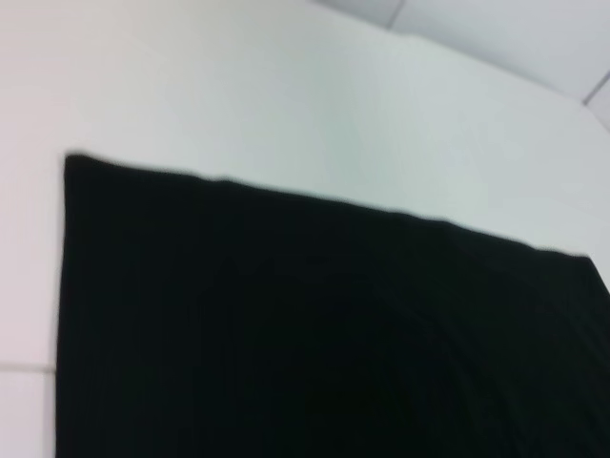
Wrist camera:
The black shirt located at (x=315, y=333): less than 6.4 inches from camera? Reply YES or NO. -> NO.
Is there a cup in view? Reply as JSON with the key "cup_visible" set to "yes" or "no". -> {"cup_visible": "no"}
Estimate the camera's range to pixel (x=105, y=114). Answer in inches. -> 17.3 inches.
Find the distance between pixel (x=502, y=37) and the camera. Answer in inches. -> 35.3 inches.
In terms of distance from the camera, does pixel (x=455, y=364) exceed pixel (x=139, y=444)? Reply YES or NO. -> YES.
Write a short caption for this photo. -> Dark cloth on a white surface
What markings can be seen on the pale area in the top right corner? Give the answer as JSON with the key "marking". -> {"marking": "thin dark lines"}
